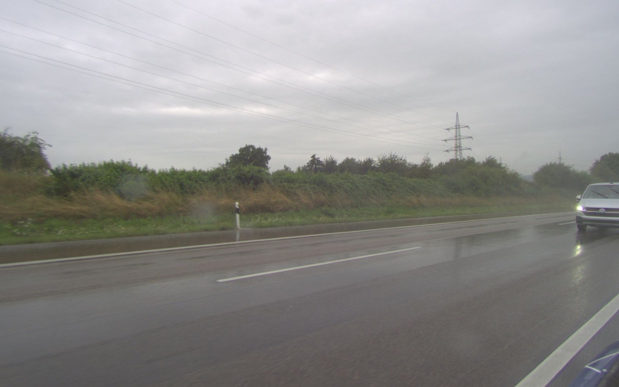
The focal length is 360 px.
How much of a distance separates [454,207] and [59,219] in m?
28.2

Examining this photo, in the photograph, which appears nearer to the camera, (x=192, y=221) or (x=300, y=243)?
(x=300, y=243)

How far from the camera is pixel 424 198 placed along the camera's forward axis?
29.7m

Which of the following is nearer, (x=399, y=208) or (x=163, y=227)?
(x=163, y=227)

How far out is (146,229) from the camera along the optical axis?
12.8 meters

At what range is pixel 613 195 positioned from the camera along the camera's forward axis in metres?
13.8

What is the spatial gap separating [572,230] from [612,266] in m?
7.22

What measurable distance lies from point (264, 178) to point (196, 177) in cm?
449

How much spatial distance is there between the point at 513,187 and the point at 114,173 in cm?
4715

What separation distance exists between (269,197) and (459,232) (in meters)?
10.3

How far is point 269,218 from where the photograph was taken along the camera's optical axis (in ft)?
53.9

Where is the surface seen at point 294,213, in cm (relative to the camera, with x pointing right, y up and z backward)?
(-86, -104, -1977)

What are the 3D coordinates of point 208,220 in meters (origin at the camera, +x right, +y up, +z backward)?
(-4.61, -1.18, -16.23)

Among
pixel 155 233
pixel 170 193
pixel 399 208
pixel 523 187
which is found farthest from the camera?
pixel 523 187

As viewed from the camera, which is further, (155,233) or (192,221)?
(192,221)

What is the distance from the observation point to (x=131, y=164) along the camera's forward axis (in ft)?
60.8

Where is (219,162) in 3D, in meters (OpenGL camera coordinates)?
(-5.28, 1.76, -20.94)

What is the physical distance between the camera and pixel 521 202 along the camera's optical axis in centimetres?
4117

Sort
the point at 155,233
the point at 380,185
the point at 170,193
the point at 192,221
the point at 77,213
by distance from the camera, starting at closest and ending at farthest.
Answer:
the point at 155,233
the point at 77,213
the point at 192,221
the point at 170,193
the point at 380,185

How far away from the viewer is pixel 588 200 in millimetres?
14127

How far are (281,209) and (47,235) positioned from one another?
11.1 meters

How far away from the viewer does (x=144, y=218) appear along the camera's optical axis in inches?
595

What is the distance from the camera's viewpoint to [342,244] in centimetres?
986
